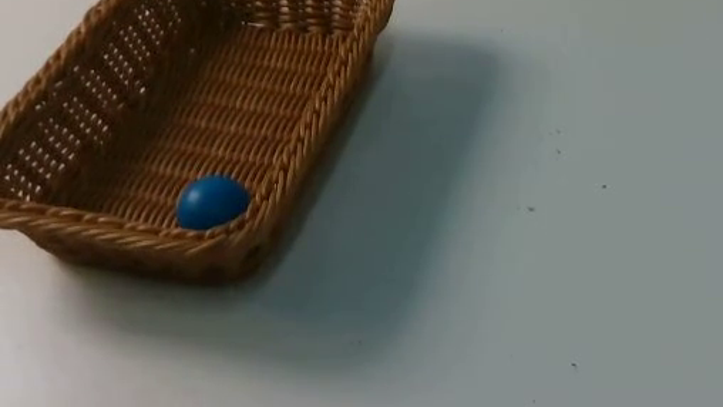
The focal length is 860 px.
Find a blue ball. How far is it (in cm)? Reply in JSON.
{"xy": [214, 201], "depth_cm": 48.9}
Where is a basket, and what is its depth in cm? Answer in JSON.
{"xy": [219, 60], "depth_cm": 63.1}
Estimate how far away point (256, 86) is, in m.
0.610
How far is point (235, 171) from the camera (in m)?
0.551
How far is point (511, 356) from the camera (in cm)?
45.0
